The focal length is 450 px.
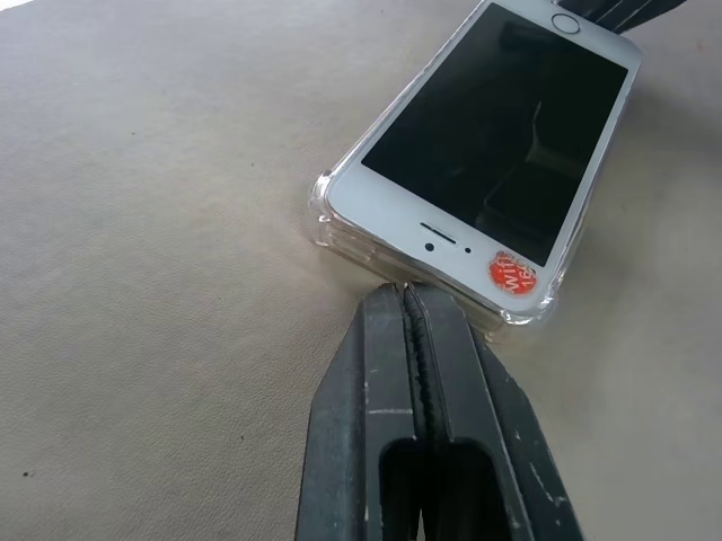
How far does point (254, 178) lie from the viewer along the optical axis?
11.5cm

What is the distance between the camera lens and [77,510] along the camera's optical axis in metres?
0.076

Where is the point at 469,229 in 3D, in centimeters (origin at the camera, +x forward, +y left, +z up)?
(10.8, -2.6, 1.0)

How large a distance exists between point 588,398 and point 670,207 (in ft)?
0.246

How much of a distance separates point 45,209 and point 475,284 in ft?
0.331

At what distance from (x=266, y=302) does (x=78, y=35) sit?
100 millimetres

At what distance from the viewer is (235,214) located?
10.9 centimetres

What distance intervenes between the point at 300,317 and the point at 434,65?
8.4 centimetres

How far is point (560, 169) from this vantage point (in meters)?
0.121

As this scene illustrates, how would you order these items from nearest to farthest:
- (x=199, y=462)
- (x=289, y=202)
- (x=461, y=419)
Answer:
1. (x=461, y=419)
2. (x=199, y=462)
3. (x=289, y=202)

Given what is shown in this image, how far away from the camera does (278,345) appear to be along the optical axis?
0.312ft

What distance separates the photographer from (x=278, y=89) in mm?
131

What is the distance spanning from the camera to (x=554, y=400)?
10.6 centimetres

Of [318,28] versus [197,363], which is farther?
[318,28]

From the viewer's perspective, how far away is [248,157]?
0.119 m

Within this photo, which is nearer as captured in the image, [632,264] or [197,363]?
[197,363]

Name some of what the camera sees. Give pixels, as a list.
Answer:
- clear plastic phone case (335, 229)

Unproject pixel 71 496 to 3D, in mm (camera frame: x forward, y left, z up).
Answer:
(77, 51, -39)
